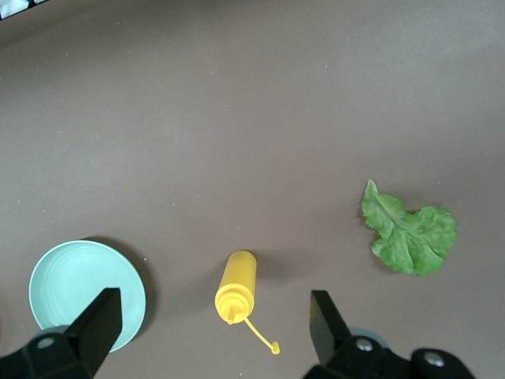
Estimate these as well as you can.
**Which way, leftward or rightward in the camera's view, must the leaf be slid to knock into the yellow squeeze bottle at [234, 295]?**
leftward

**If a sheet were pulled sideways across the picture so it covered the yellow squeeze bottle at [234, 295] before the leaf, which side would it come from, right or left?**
left

